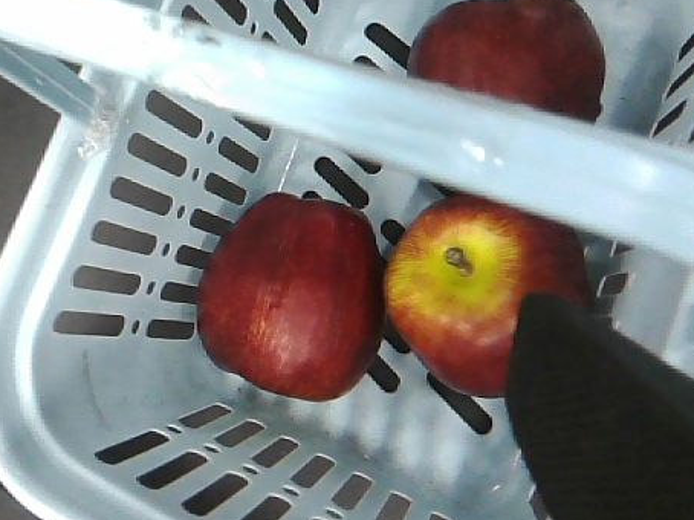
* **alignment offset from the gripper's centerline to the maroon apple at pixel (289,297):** right 2.2 centimeters / down 8.6 centimeters
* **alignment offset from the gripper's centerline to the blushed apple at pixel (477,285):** right 8.8 centimeters / down 6.8 centimeters
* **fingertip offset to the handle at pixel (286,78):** right 0.9 centimeters / up 3.8 centimeters / forward 2.8 centimeters
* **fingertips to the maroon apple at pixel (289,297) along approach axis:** 16.0 centimeters
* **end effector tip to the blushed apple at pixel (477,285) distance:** 17.8 centimeters
